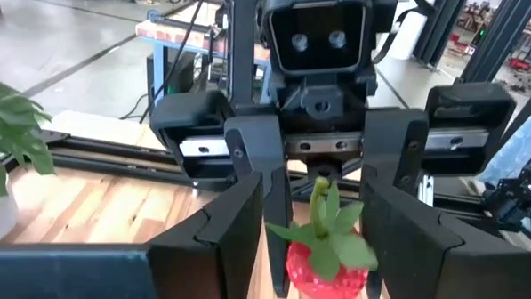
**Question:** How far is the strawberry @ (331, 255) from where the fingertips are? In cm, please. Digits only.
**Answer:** 2.6

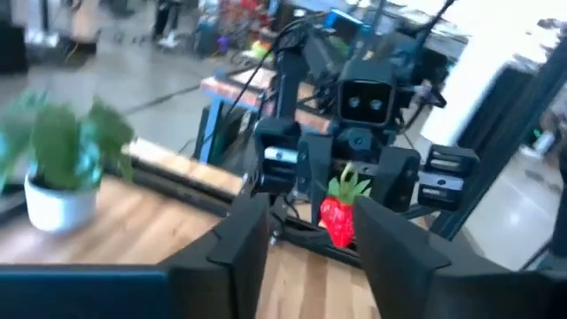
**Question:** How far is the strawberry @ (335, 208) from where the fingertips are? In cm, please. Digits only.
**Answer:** 8.9

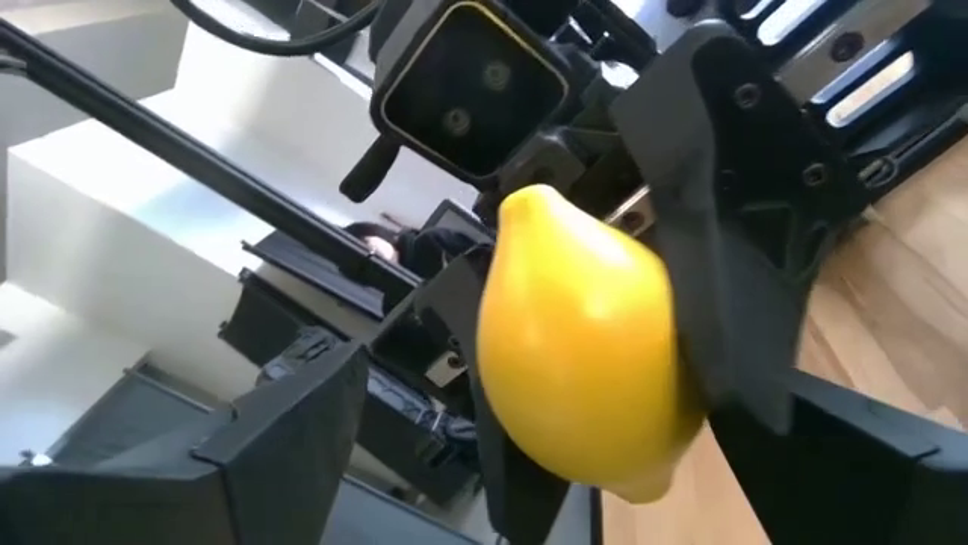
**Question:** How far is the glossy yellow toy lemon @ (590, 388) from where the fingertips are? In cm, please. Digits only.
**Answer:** 3.0

